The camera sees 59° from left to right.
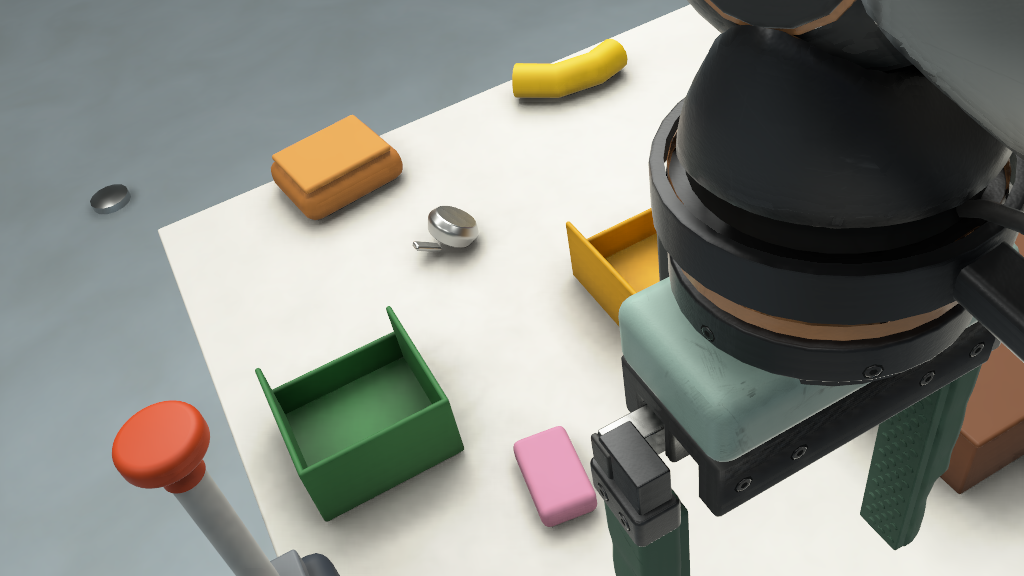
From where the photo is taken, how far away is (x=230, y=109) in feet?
7.780

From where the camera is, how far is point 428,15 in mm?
2564

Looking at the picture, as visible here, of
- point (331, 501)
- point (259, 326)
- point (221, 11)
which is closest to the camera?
point (331, 501)

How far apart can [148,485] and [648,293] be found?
0.230 metres

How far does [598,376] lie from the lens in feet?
2.057

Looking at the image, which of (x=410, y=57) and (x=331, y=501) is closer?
(x=331, y=501)

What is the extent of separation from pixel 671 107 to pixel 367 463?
0.451 m

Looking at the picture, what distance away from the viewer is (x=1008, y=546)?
0.501 metres

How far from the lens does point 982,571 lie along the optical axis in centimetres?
49.3

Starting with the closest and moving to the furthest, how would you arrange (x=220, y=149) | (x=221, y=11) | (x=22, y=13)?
(x=220, y=149), (x=221, y=11), (x=22, y=13)

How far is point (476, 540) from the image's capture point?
553mm

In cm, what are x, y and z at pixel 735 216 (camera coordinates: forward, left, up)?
(16.4, -4.0, 1.3)

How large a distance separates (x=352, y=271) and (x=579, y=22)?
6.018ft

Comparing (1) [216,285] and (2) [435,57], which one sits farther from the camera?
(2) [435,57]

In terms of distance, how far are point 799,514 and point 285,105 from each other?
2052 millimetres

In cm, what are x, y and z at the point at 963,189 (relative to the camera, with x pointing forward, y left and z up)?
(14.7, -7.3, 1.6)

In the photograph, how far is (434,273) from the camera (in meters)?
0.725

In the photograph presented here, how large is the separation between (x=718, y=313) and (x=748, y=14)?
68 millimetres

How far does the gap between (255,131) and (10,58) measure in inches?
41.73

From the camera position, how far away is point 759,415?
0.598 ft

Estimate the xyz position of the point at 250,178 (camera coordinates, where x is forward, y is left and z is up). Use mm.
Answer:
(2140, 615, 257)

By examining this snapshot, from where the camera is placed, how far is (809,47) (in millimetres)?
128
